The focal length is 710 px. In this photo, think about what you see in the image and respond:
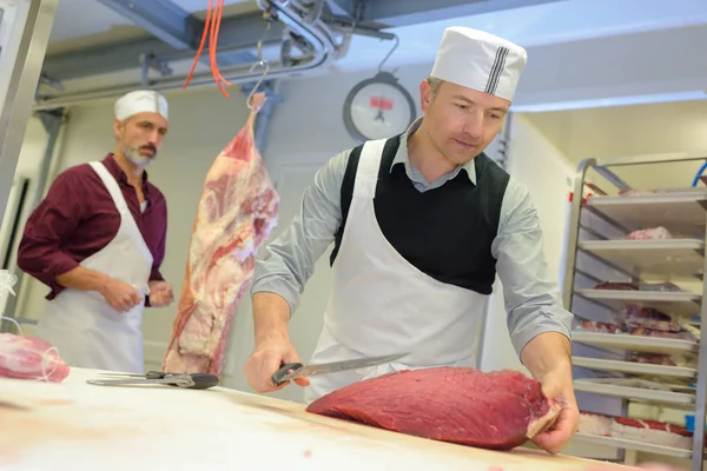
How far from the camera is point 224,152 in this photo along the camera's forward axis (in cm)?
330

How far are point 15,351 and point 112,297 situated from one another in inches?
62.4

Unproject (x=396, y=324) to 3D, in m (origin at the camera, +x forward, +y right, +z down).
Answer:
(1.85, 0.11, 0.23)

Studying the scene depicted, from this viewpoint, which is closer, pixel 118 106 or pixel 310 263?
pixel 310 263

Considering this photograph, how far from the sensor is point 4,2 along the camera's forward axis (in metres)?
1.50

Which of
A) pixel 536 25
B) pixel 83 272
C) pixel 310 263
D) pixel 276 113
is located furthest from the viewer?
pixel 276 113

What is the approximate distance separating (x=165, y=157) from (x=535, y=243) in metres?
4.55

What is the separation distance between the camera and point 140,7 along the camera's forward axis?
4.46 meters

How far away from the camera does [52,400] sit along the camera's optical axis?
985 mm

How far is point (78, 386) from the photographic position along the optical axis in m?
1.22

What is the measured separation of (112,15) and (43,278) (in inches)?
110

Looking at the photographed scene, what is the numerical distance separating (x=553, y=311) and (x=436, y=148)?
55 centimetres

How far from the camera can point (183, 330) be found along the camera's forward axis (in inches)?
116

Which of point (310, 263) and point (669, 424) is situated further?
point (669, 424)

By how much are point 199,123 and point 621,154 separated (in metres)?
3.35

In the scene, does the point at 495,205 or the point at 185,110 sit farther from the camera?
the point at 185,110

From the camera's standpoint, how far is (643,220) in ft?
12.8

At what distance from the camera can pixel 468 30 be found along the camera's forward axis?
1.94 m

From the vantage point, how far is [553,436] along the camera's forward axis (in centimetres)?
125

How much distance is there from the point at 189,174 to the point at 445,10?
8.99 ft

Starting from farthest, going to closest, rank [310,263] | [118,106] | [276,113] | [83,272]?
1. [276,113]
2. [118,106]
3. [83,272]
4. [310,263]

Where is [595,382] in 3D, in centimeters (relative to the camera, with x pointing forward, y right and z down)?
(350, 120, 73)

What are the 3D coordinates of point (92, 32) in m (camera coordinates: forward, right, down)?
(5.38, -1.98, -1.55)
